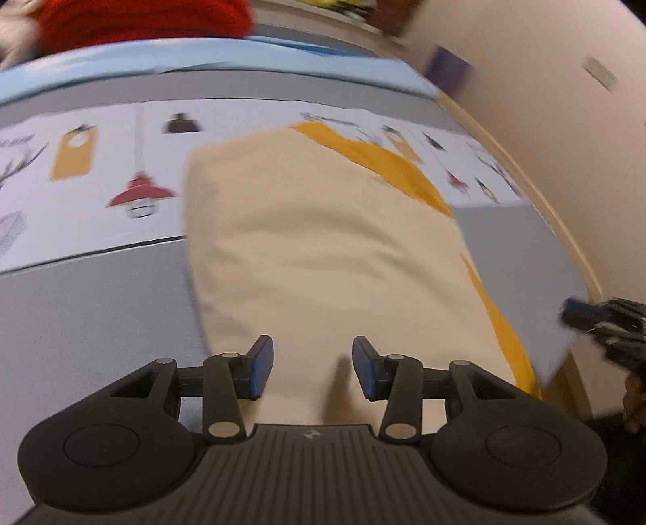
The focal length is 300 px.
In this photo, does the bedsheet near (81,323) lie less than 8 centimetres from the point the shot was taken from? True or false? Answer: false
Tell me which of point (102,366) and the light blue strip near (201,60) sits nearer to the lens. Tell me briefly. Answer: Of point (102,366) and the light blue strip near (201,60), the shallower in depth is point (102,366).
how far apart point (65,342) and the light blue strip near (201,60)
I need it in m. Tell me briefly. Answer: distance from point (65,342) to the light blue strip near (201,60) is roughly 0.618 metres
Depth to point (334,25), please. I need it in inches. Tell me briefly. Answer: Point (334,25) is at a depth of 41.1 inches.
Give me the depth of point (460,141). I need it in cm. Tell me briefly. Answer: The depth of point (460,141) is 80.4 centimetres.
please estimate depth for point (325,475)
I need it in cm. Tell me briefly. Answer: The estimated depth of point (325,475) from the camera is 4.7 centimetres.
